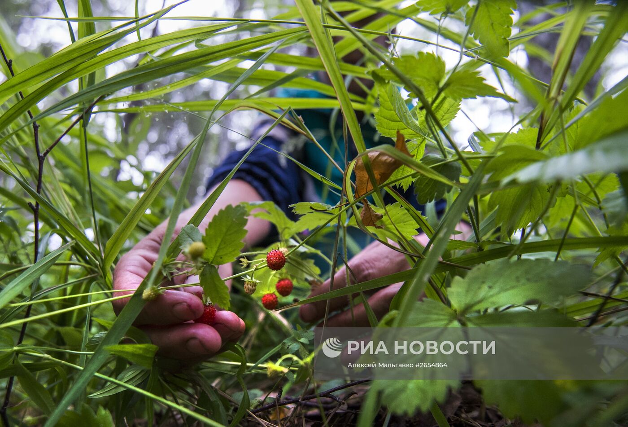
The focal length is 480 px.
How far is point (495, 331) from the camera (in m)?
0.21
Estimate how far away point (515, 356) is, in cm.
20.4
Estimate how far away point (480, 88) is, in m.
0.24
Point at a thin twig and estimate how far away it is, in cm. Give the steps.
Location: (309, 396)
Edges: (251, 411), (369, 380)
Size in pixels = √((369 - 251)² + (411 - 380)²) = 122 px
Real size ≈ 7.7 cm
Depth = focal length · real size / size in pixels = 480 · 7.7 / 122 = 30.3 cm
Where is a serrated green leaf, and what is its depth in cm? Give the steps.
Location: (516, 284)
Edges: (447, 293), (590, 274)
Size in pixels = √((590 - 447)² + (293 - 274)²) = 144 px
Real size ≈ 6.4 cm
Depth = focal length · real size / size in pixels = 480 · 6.4 / 144 = 21.3 cm
